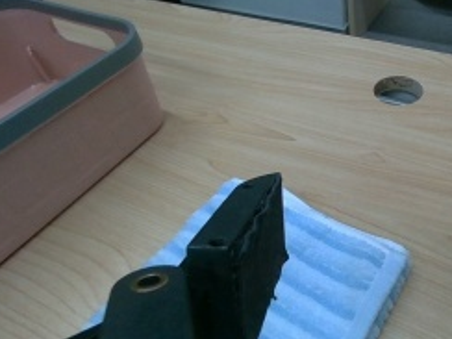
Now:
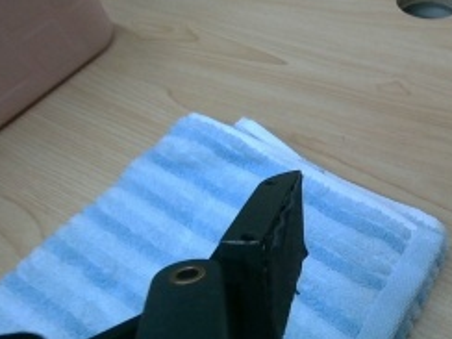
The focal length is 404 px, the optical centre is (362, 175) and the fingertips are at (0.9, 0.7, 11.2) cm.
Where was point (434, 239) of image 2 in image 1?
[401, 259]
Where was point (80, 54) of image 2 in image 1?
[142, 135]
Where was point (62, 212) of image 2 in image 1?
[141, 250]
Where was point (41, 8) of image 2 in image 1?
[124, 106]
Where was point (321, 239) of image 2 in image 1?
[326, 261]
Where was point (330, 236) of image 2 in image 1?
[332, 259]
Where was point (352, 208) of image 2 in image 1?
[347, 240]
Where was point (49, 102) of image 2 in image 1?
[120, 170]
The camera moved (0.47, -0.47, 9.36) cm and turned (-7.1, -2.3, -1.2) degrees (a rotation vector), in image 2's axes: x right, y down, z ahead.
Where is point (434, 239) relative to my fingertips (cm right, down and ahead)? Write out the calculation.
Same point in image 1: (401, 259)
Lens distortion: small
Without the rotation = (401, 259) rotated by (7.1, 2.3, 1.2) degrees = (415, 209)
Shift in y = 209 − 239 = -30 px
Pixels from centre = 209 − 175 = 34 px
Depth = (focal length × move down − pixels from centre × move ahead) / shift = (404 × (-0.47) − 34 × 9.36) / (-30) = (-189.88 − 318.24) / (-30) = -508.12 / (-30) = 16.9 cm
Right of the camera = (x − centre x) × depth / focal length = (434 − 362) × 16.9 / 404 = 3.0 cm
Down from the camera = (y − centre y) × depth / focal length = (239 − 175) × 16.9 / 404 = 2.7 cm
From the fingertips = (right, down, depth) − fingertips = (3.0, 2.7, 16.9) − (0.9, 0.7, 11.2) = (2.1, 2.0, 5.7) cm
Would closing now pinch that exact spot? no
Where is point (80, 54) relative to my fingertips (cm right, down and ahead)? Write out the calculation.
Same point in image 1: (142, 135)
Lens distortion: small
Without the rotation = (142, 135) rotated by (7.1, 2.3, 1.2) degrees = (160, 80)
Shift in x = 160 − 80 = 80 px
Pixels from centre = 160 − 362 = -202 px
Depth = (focal length × move right − pixels from centre × move ahead) / shift = (404 × 0.47 − (-202) × 9.36) / 80 = (189.88 − (-1890.72)) / 80 = 2080.6 / 80 = 26.0 cm
Right of the camera ≈ -18.3 cm
Down from the camera ≈ -7.9 cm
From the fingertips = (right, down, depth) − fingertips = (-18.3, -7.9, 26.0) − (0.9, 0.7, 11.2) = (-19.2, -8.6, 14.8) cm
Would closing now pinch that exact spot? no
